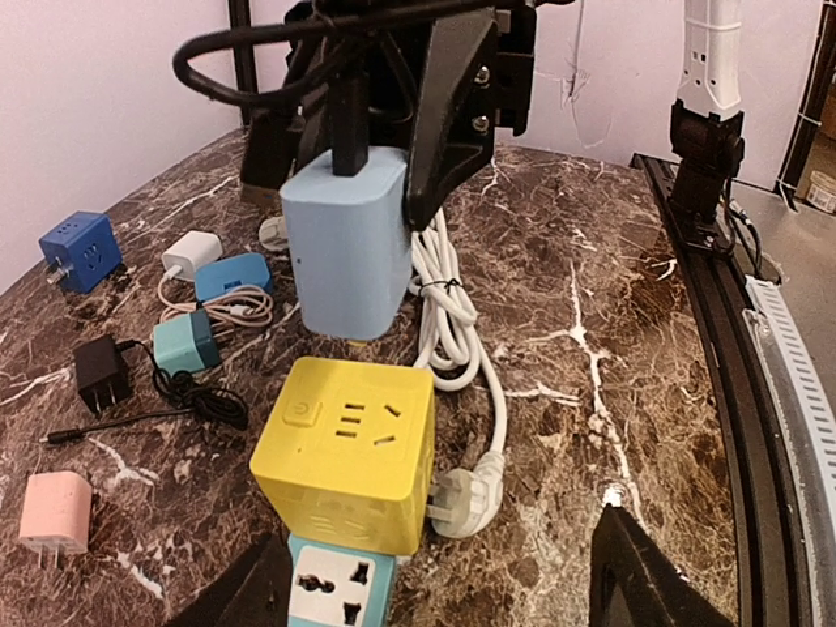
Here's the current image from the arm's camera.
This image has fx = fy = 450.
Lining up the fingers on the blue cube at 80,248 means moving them 12 inches left and 0 inches up.
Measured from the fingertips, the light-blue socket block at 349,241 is 3 inches away.
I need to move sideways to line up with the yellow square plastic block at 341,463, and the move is 1 inch left.
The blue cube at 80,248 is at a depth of 14 inches.
